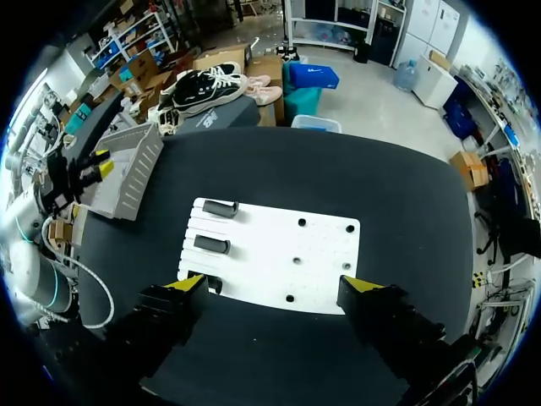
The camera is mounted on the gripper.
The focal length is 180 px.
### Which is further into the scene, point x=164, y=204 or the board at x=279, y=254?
Point x=164, y=204.

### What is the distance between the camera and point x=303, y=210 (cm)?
~29.9 cm.

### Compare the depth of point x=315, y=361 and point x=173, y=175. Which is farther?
Point x=173, y=175.

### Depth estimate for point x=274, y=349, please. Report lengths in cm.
~23.3 cm.

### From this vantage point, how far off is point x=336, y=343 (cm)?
~22.5 cm.

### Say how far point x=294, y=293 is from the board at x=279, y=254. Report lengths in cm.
~6.7 cm.

